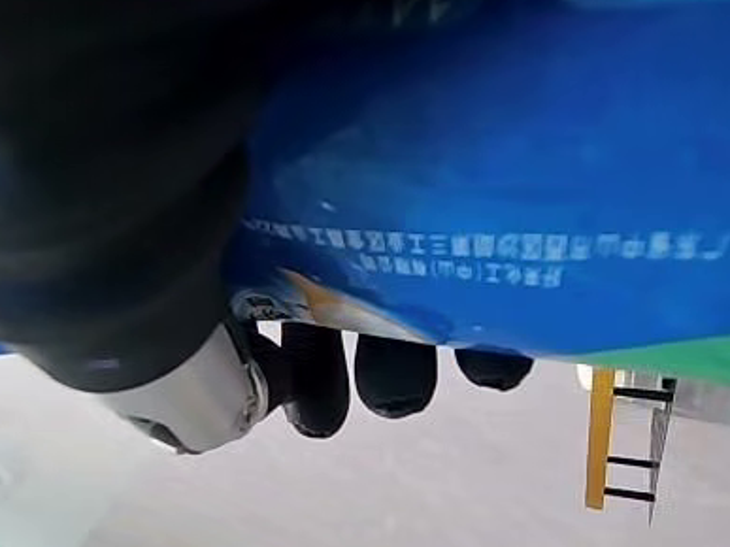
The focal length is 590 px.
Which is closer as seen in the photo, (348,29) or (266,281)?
(348,29)

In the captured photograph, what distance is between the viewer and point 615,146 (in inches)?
2.56

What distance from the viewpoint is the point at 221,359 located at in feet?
0.320

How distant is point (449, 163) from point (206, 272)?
32 millimetres

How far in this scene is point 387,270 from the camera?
0.084 m

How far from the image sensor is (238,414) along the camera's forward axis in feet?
0.364

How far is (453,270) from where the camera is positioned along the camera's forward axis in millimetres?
80

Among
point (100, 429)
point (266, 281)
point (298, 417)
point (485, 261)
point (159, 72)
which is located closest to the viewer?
point (159, 72)

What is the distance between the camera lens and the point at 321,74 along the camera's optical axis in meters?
0.076

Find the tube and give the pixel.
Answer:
(659, 146)

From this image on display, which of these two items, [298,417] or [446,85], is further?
[298,417]

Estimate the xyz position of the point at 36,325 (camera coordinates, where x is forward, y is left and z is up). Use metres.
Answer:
(0.064, 0.036, -0.006)

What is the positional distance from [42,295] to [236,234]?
36 millimetres

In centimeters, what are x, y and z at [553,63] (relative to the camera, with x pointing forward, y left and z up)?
(6.4, -1.9, 2.1)

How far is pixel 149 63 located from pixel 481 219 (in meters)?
0.040

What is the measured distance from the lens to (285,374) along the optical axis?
0.143 metres

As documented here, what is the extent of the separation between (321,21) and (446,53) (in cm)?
1.6

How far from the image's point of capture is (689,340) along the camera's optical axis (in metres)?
0.071
